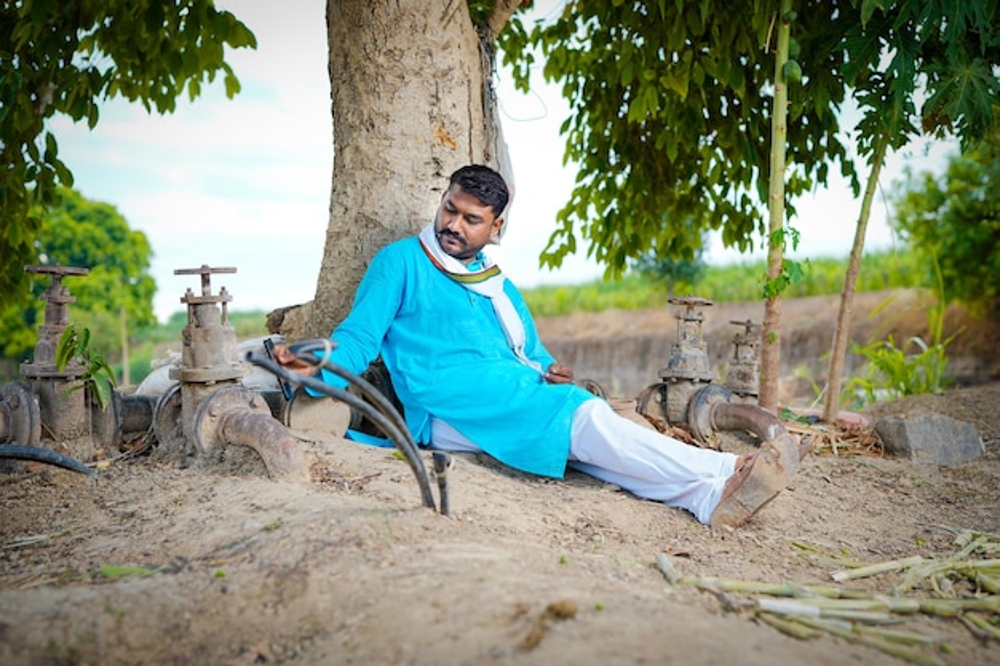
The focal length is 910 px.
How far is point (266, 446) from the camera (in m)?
3.394
